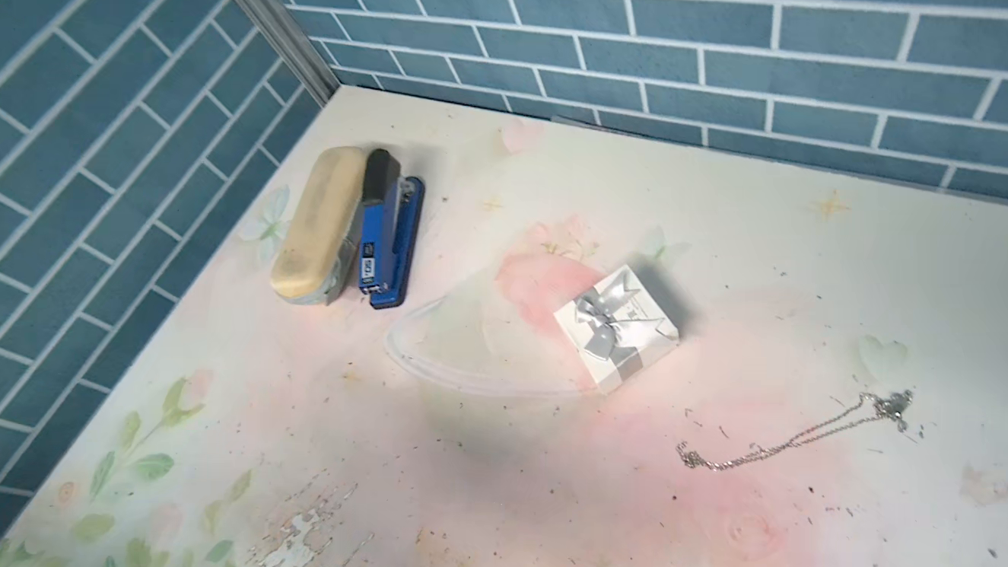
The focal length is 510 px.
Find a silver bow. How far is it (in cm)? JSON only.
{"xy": [615, 334], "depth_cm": 41.6}
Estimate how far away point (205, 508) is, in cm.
48.1
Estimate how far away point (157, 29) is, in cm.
56.7
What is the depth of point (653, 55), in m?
0.475
